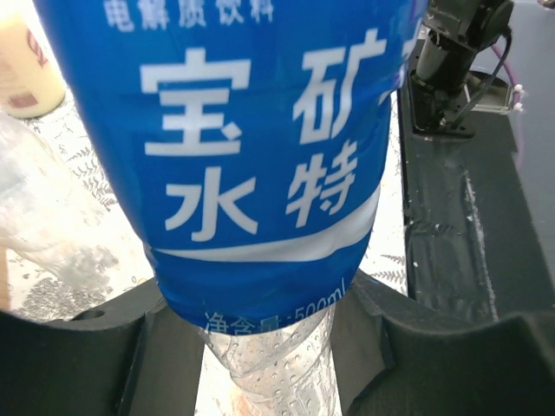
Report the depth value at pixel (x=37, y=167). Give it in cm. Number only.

18.5

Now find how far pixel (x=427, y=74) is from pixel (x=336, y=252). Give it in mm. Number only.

441

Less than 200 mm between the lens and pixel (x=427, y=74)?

No.

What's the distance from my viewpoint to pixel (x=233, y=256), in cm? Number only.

6.1

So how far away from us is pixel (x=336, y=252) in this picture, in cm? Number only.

6.9

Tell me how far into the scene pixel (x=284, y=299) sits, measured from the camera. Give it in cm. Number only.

7.2

